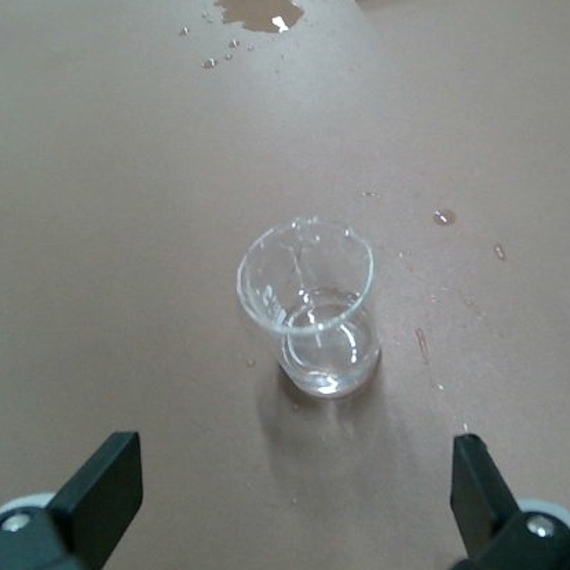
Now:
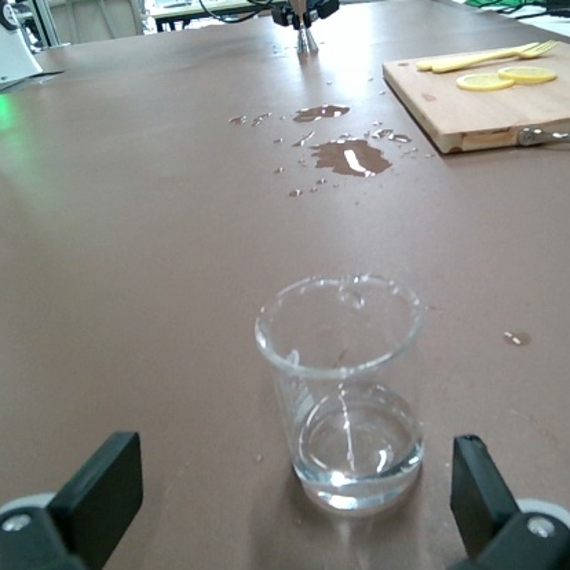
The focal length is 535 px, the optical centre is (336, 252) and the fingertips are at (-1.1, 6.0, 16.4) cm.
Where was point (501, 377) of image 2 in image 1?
[434, 258]
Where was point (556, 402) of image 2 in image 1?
[478, 275]
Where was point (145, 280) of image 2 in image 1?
[85, 196]
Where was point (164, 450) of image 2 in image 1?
[169, 369]
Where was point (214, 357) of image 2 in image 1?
[184, 274]
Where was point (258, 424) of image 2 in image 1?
[242, 333]
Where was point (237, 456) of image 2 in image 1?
[232, 364]
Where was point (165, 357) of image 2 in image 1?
[138, 280]
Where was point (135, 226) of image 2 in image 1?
[49, 127]
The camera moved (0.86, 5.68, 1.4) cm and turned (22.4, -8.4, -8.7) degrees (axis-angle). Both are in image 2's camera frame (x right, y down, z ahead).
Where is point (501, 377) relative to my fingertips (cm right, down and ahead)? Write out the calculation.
Match in image 1: (434, 258)
Lens distortion: small
Corrected for the turn = (434, 258) rotated by (-22.4, 8.4, 8.7) degrees = (512, 508)
Disparity in y = 508 - 377 = 131 px
Pixels from centre = 508 - 252 = 256 px
Depth = (focal length * move down - pixels from centre * move ahead) / disparity = (535 * 5.68 - 256 * 1.4) / 131 = (3038.8 - 358.4) / 131 = 2680.4 / 131 = 20.5 cm
Right of the camera = (x - centre x) * depth / focal length = (501 - 336) * 20.5 / 535 = 6.3 cm
Down from the camera = (y - centre y) * depth / focal length = (377 - 252) * 20.5 / 535 = 4.8 cm
Offset = (right, down, depth) - fingertips = (6.3, 4.8, 20.5) - (-1.1, 6.0, 16.4) = (7.4, -1.2, 4.1) cm
Would the fingertips close on that exact spot? no
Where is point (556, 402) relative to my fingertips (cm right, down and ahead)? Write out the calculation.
Match in image 1: (478, 275)
Lens distortion: small
Corrected for the turn = (478, 275) rotated by (-22.4, 8.4, 8.7) degrees = (565, 540)
Disparity in y = 540 - 402 = 138 px
Pixels from centre = 540 - 252 = 288 px
Depth = (focal length * move down - pixels from centre * move ahead) / disparity = (535 * 5.68 - 288 * 1.4) / 138 = (3038.8 - 403.2) / 138 = 2635.6 / 138 = 19.1 cm
Right of the camera = (x - centre x) * depth / focal length = (556 - 336) * 19.1 / 535 = 7.9 cm
Down from the camera = (y - centre y) * depth / focal length = (402 - 252) * 19.1 / 535 = 5.4 cm
Offset = (right, down, depth) - fingertips = (7.9, 5.4, 19.1) - (-1.1, 6.0, 16.4) = (9.0, -0.6, 2.7) cm
Would the fingertips close on that exact spot? no
